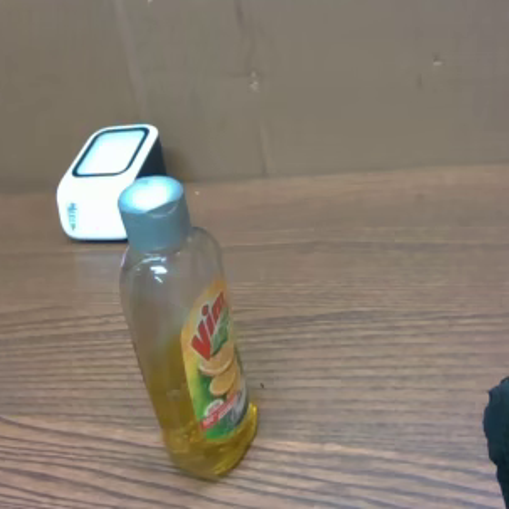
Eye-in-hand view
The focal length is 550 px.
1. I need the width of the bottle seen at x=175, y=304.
48 mm
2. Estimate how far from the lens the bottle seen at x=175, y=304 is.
255 mm
